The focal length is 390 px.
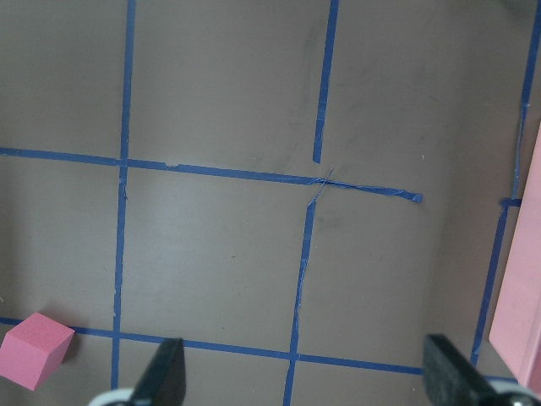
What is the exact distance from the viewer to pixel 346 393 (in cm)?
52.8

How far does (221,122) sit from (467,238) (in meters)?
0.34

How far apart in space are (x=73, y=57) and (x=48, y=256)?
26.0 centimetres

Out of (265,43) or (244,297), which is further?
(244,297)

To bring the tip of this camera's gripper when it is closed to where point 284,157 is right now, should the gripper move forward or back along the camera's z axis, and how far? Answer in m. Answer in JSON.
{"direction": "forward", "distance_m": 0.326}

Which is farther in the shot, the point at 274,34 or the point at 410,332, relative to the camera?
the point at 410,332

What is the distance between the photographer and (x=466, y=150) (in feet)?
1.55

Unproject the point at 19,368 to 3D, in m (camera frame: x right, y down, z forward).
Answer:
(-0.312, 0.203, 0.483)

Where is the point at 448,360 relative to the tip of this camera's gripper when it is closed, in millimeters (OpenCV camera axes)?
(44, -8, -36)

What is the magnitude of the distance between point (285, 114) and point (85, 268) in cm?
33.2

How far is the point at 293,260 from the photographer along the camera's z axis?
50.5 cm

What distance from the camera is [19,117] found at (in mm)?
498

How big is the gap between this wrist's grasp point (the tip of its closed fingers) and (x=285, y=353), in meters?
0.39

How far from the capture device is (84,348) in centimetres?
54.1

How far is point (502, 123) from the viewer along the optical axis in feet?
1.53

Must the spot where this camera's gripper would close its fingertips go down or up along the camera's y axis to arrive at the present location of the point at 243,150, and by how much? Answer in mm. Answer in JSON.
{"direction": "up", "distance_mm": 124}

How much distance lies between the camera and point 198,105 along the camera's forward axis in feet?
1.58

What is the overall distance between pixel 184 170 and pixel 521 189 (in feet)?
1.36

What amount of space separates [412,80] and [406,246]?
202 mm

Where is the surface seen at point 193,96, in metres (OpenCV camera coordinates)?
(-0.096, -0.133, 0.482)

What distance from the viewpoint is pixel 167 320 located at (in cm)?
52.7

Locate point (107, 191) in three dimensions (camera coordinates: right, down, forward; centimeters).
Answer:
(-21.1, -1.7, 50.6)

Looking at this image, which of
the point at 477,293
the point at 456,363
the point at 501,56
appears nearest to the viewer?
the point at 456,363

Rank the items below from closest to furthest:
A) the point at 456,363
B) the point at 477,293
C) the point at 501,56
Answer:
1. the point at 456,363
2. the point at 501,56
3. the point at 477,293

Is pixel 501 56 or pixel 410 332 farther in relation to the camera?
pixel 410 332

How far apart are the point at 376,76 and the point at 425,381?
39.4cm

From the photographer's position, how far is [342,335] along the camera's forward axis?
0.52m
